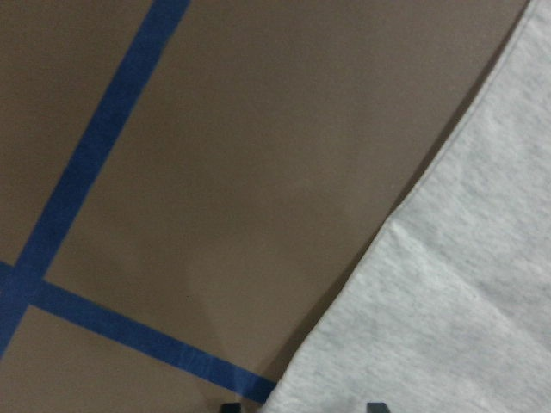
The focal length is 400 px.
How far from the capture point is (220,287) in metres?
0.146

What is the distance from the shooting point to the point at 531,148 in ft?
0.510

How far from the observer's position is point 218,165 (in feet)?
0.458

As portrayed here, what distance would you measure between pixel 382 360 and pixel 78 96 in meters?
0.146

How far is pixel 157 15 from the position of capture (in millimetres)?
129

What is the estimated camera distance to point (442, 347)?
0.161 m

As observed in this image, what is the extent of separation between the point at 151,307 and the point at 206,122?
0.069 m

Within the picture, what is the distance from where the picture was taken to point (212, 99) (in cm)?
13.6

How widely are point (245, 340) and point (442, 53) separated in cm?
12.8

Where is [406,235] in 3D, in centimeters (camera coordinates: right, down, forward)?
(5.0, 1.0, 15.3)

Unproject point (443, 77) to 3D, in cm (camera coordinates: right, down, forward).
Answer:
(6.1, -4.8, 14.6)

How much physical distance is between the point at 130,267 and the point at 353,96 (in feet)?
0.325

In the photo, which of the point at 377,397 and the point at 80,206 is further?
the point at 377,397

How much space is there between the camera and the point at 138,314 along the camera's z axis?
5.64 inches

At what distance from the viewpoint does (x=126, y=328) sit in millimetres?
144

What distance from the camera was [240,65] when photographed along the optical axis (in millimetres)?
136

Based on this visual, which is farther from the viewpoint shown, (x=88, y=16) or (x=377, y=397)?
(x=377, y=397)

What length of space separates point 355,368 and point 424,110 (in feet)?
0.334

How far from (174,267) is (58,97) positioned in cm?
6.8

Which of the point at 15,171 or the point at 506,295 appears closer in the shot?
the point at 15,171

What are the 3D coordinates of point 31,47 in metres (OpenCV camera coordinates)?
(-0.077, -0.051, 0.126)
